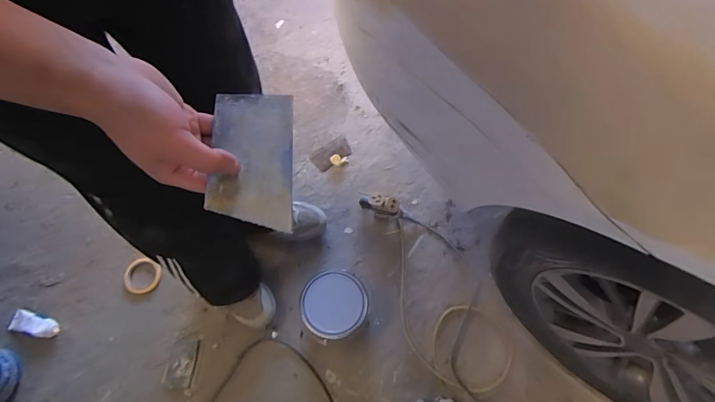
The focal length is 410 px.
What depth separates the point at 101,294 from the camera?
1.08 meters

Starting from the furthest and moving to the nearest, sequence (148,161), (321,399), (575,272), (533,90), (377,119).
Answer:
1. (377,119)
2. (321,399)
3. (575,272)
4. (533,90)
5. (148,161)

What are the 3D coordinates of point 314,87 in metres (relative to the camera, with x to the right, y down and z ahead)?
(-0.147, -0.388, 1.376)

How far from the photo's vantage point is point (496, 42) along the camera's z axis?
0.52m

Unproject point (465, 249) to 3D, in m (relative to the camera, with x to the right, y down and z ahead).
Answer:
(0.299, 0.134, 1.138)

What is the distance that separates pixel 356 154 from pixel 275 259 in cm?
42.0

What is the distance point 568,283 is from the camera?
2.485ft

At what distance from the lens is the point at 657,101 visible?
0.41 metres

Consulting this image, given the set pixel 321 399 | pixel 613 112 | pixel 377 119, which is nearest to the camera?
pixel 613 112

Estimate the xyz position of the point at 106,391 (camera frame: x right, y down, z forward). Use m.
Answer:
(-0.618, 0.467, 0.980)

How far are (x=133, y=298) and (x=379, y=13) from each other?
958 mm

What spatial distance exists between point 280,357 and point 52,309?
0.62 meters

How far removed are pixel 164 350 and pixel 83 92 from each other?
91.8 centimetres

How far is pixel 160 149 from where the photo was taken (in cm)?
31.5

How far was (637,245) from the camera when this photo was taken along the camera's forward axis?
0.47 meters

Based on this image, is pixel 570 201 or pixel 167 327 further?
pixel 167 327

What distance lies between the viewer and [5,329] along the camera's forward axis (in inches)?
40.00

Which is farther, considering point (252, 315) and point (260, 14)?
point (260, 14)

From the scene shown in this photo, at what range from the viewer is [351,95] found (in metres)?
1.36

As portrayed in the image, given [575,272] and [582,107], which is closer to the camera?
[582,107]

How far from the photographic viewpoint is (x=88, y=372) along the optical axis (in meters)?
0.99

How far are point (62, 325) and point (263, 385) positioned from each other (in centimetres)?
54.5

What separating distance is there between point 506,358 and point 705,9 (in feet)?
2.88
